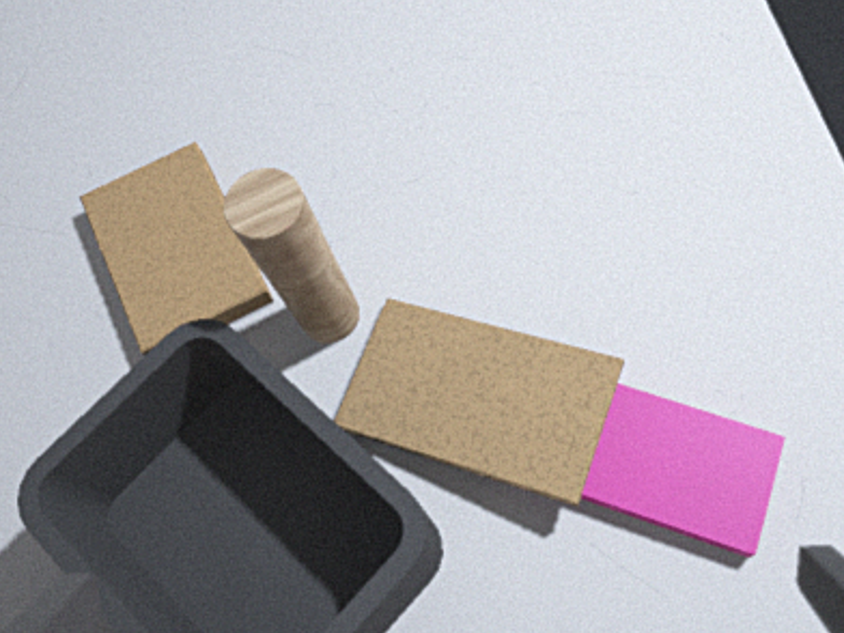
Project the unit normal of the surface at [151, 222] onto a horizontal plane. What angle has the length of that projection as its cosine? about 90 deg
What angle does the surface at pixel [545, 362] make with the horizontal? about 9 deg
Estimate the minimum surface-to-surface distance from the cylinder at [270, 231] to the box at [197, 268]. about 1.1 centimeters
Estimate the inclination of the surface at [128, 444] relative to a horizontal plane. about 90 deg
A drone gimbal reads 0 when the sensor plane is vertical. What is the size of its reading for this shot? about 66 deg
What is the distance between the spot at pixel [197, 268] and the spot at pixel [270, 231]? about 9.1 centimeters
